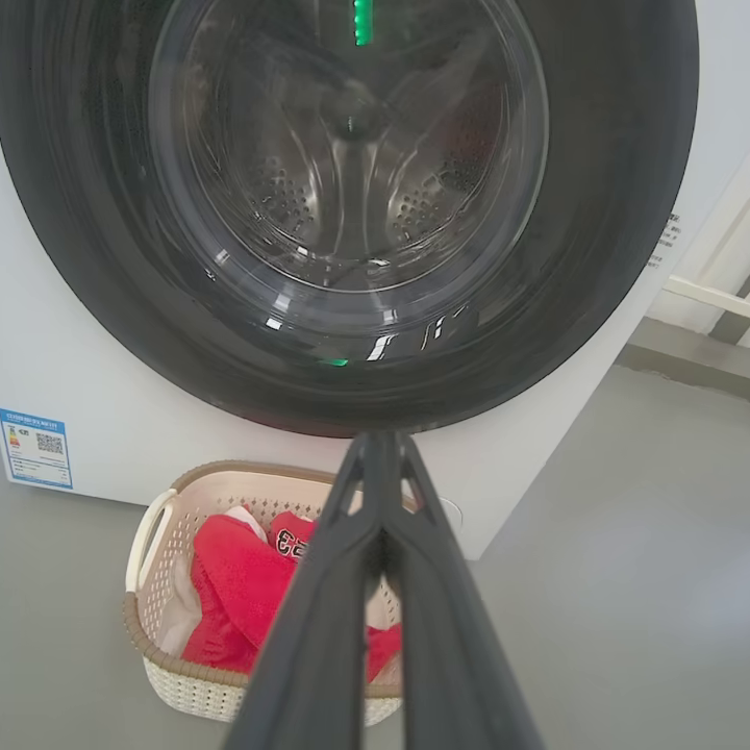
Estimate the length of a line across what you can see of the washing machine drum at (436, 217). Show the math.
True span ~ 48.5 cm
Edge pixels: (28, 217), (668, 217)
Apparent span = 668 - 28 = 640 px
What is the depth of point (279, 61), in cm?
38.6
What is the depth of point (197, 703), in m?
0.421
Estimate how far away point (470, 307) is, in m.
0.458
